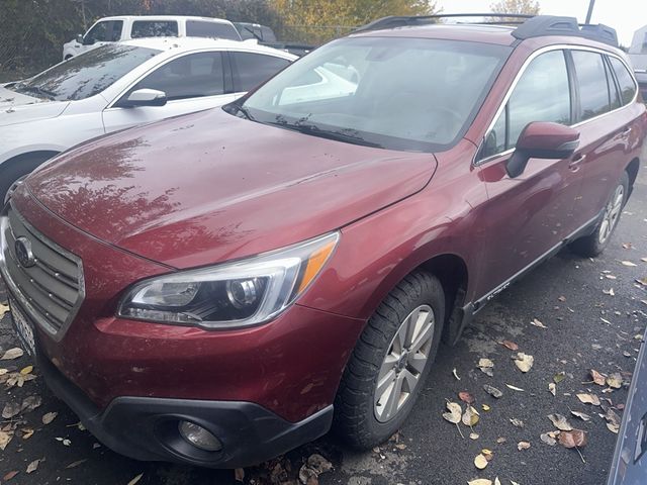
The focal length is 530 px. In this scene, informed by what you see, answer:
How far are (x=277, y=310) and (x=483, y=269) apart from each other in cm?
137

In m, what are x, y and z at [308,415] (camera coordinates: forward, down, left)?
(1.92, 0.63, 0.05)

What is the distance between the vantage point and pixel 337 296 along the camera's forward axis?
1820 mm

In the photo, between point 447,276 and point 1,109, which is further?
point 1,109

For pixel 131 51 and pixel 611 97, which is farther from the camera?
pixel 131 51

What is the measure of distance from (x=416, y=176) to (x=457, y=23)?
1.67 m

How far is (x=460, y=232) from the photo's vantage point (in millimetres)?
2344

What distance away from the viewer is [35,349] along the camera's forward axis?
2033 mm

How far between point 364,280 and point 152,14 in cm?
1575

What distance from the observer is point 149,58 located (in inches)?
196

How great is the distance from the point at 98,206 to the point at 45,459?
1.13m

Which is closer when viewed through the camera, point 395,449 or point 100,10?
point 395,449

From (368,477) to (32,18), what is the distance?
14.0 metres

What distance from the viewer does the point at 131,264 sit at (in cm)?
173

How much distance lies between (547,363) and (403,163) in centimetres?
171

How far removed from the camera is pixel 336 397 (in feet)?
6.89

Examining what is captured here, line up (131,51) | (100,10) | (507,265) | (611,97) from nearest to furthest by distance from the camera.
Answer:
(507,265) → (611,97) → (131,51) → (100,10)

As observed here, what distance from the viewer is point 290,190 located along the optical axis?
206 cm

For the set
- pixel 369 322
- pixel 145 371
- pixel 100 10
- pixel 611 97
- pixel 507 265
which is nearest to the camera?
pixel 145 371

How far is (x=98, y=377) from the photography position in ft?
5.74

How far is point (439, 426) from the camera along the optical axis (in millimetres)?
2613

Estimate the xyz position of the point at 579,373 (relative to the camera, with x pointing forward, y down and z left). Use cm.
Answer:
(314, 77, -152)

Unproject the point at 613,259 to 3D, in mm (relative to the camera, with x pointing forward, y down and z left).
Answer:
(4953, 156, -2705)
